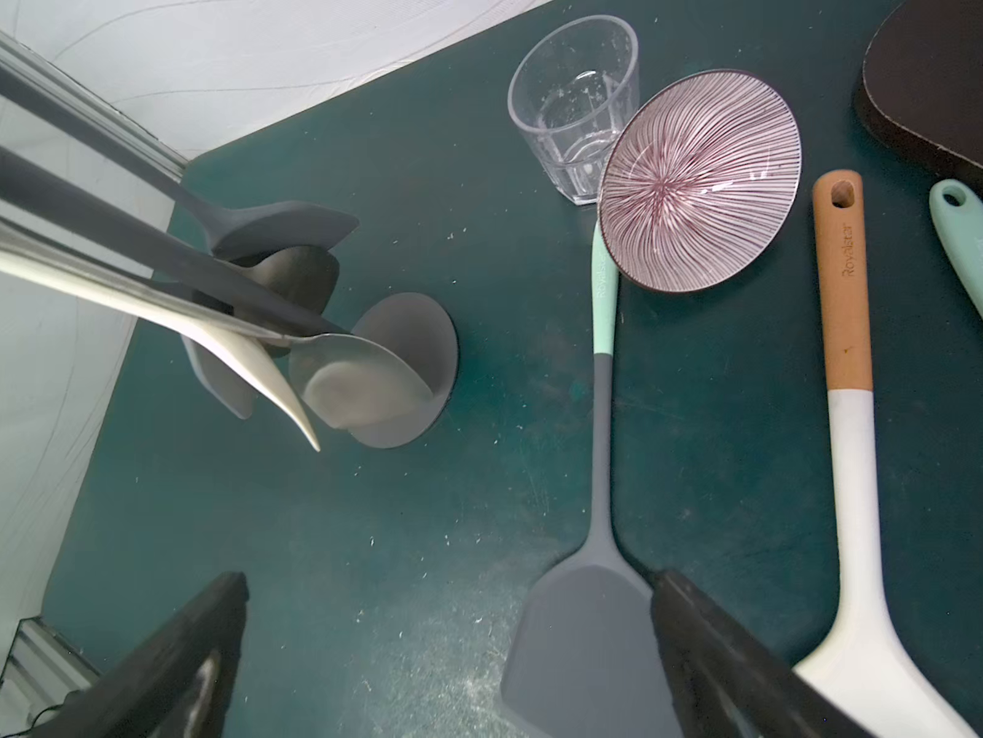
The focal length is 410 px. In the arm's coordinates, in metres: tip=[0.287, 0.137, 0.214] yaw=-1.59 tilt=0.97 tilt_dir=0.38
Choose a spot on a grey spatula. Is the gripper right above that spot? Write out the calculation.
Grey spatula: at (582, 672)
Spot straight below the gripper: (605, 566)
Gap right in the picture ≈ -0.021 m
Gap up in the picture ≈ -0.054 m
Picture right, in the arm's axes = (cos(yaw), sin(yaw)) = (cos(-1.59), sin(-1.59)) = (-0.019, -1.000)
Picture up, in the arm's axes = (-sin(yaw), cos(yaw)) = (1.000, -0.019)
Move = gap right * picture right + gap up * picture up = -0.021 * (-0.019, -1.000) + (-0.054) * (1.000, -0.019) = (-0.054, 0.022) m
Target = tip + move = (0.287, 0.137) + (-0.054, 0.022) = (0.233, 0.159) m
Distance to move = sqrt((-0.054)^2 + 0.022^2) = 0.058 m
Lined up (within 0.02 m)? 0.058 >= 0.02, so no
